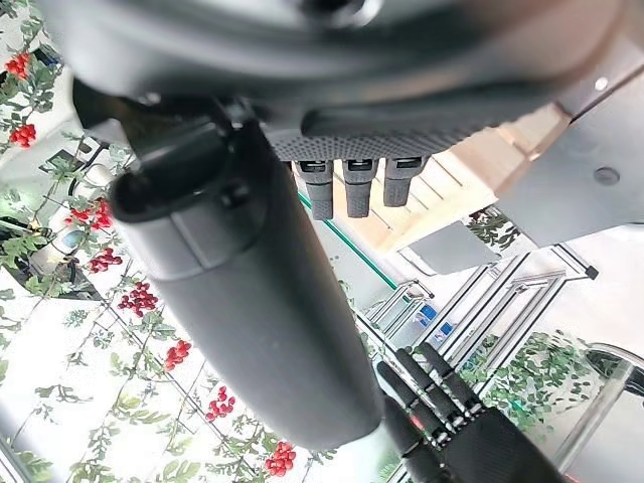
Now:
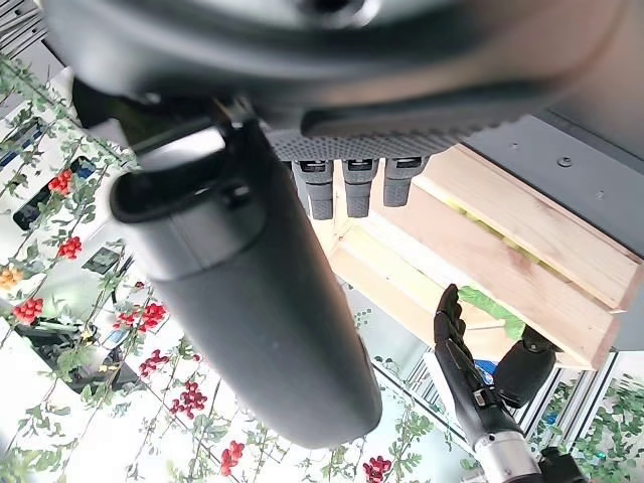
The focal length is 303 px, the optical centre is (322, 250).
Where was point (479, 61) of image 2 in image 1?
on the gripper
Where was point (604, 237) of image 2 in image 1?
hidden
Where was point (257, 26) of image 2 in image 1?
on the gripper
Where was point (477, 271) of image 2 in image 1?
hidden
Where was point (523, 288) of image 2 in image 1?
hidden
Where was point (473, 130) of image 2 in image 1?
on the gripper
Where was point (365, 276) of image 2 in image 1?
hidden
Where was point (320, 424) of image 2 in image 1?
on the gripper
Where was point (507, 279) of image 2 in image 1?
hidden
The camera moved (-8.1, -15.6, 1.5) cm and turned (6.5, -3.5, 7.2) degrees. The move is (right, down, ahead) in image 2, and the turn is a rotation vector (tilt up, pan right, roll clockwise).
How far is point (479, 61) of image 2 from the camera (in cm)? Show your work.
In image 1: it moves with the camera, so can't triangulate
Depth ≈ 4.7 cm
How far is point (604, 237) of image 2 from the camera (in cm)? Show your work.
In image 1: hidden, so can't triangulate
Depth ≈ 34.6 cm
